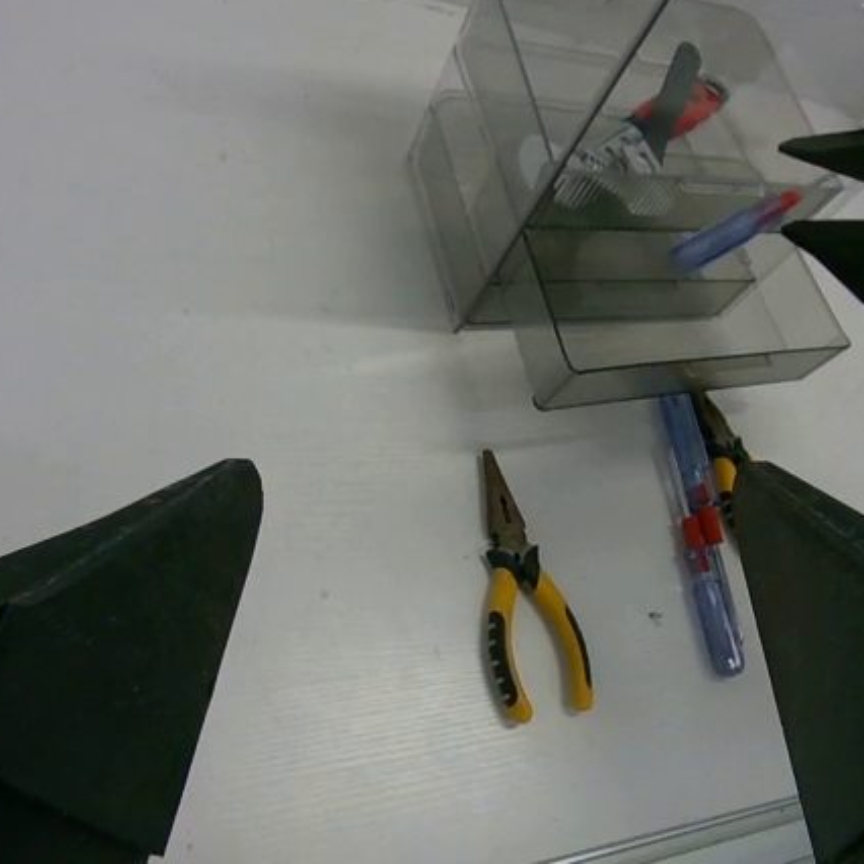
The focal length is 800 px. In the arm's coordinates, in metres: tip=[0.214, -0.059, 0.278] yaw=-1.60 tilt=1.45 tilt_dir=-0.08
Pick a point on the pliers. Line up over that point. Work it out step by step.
Pliers: at (514, 560)
Spot straight below the gripper: (270, 719)
Error right in the picture ≈ 0.121 m
Error up in the picture ≈ 0.094 m
Picture right, in the arm's axes = (cos(yaw), sin(yaw)) = (cos(-1.60), sin(-1.60)) = (-0.029, -1.000)
Picture up, in the arm's axes = (-sin(yaw), cos(yaw)) = (1.000, -0.029)
Move = error right * picture right + error up * picture up = 0.121 * (-0.029, -1.000) + 0.094 * (1.000, -0.029) = (0.090, -0.124) m
New position = tip + move = (0.214, -0.059) + (0.090, -0.124) = (0.304, -0.183) m
Distance to move = sqrt(0.090^2 + (-0.124)^2) = 0.153 m
Lined up before the move (within 0.02 m)? 0.153 >= 0.02, so no
